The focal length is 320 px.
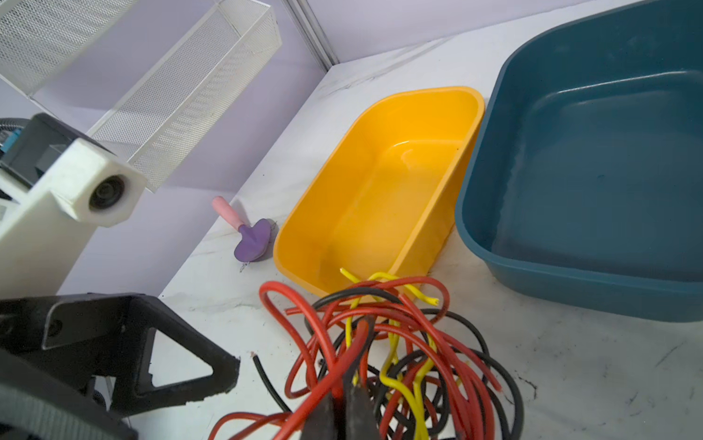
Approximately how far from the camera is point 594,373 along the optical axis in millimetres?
204

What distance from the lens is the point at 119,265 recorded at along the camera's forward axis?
21.24 inches

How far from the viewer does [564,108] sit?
0.33m

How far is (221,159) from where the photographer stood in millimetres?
634

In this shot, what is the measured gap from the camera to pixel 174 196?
584mm

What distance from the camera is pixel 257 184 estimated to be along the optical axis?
1.944ft

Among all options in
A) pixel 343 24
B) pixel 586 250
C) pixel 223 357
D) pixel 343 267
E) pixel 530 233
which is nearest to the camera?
pixel 223 357

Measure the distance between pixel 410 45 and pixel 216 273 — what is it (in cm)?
53.8

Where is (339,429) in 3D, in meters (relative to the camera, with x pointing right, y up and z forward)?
(-0.003, -0.048, 0.076)

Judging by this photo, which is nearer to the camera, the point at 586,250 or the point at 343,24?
the point at 586,250

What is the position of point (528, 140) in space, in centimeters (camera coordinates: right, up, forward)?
(17.6, 7.4, 32.7)

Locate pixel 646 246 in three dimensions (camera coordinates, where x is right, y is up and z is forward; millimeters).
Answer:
(202, -18, 227)

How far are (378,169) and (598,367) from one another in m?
0.29

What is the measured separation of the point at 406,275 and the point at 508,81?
8.00 inches

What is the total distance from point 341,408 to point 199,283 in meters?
0.49

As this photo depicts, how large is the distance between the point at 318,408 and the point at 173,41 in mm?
640

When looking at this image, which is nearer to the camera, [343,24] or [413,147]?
[413,147]

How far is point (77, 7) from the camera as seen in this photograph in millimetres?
414

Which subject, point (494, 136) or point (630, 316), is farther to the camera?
point (494, 136)

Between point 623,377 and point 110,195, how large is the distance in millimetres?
302

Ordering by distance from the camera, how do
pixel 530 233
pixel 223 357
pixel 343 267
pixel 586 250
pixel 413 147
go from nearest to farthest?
1. pixel 223 357
2. pixel 586 250
3. pixel 530 233
4. pixel 343 267
5. pixel 413 147

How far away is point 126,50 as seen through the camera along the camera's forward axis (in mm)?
492

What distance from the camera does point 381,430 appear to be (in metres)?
0.11
